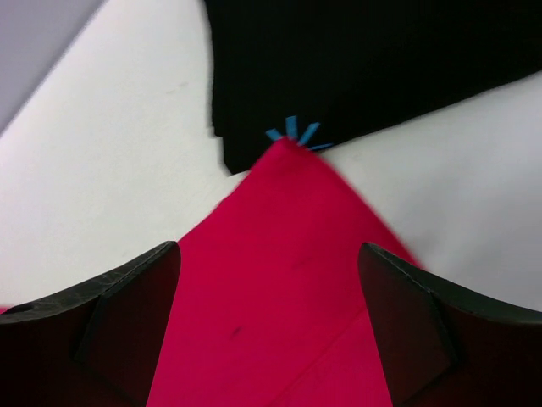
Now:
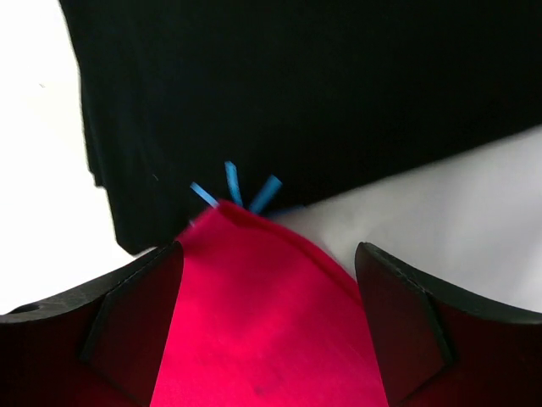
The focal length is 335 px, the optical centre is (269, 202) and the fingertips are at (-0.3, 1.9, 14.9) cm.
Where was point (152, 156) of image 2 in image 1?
[245, 111]
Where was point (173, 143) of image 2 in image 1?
[257, 104]
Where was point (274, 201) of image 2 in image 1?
[315, 137]
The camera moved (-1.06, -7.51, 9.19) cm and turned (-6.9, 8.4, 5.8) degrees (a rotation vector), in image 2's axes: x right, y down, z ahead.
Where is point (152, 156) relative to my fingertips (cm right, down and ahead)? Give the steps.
Match in image 1: (245, 111)
Lens distortion: small
Without the rotation = (245, 111) rotated by (6.9, -8.4, -5.8) degrees = (181, 69)
Shift in y = 69 - 156 = -87 px
Pixels from centre = 69 - 202 = -133 px
Depth = (focal length * move down - pixels from centre * move ahead) / shift = (335 * (-7.51) - (-133) * 9.19) / (-87) = (-2515.85 - (-1222.27)) / (-87) = -1293.58 / (-87) = 14.9 cm
Right of the camera = (x - centre x) * depth / focal length = (152 - 269) * 14.9 / 335 = -5.2 cm
Down from the camera = (y - centre y) * depth / focal length = (156 - 202) * 14.9 / 335 = -2.0 cm
From the fingertips = (right, down, depth) - fingertips = (-5.2, -2.0, 14.9) - (-0.3, 1.9, 14.9) = (-4.9, -3.9, 0.0) cm
Between the fingers? no
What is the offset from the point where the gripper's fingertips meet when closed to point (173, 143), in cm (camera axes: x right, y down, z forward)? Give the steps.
Match in image 1: (257, 104)
Lens distortion: small
Without the rotation = (257, 104) rotated by (6.9, -8.4, -5.8) degrees = (193, 60)
Shift in y = 60 - 143 = -83 px
Pixels from centre = 60 - 202 = -142 px
Depth = (focal length * move down - pixels from centre * move ahead) / shift = (335 * (-7.51) - (-142) * 9.19) / (-83) = (-2515.85 - (-1304.98)) / (-83) = -1210.87 / (-83) = 14.6 cm
Right of the camera = (x - centre x) * depth / focal length = (173 - 269) * 14.6 / 335 = -4.2 cm
Down from the camera = (y - centre y) * depth / focal length = (143 - 202) * 14.6 / 335 = -2.6 cm
From the fingertips = (right, down, depth) - fingertips = (-4.2, -2.6, 14.6) - (-0.3, 1.9, 14.9) = (-3.9, -4.5, -0.3) cm
Between the fingers? no
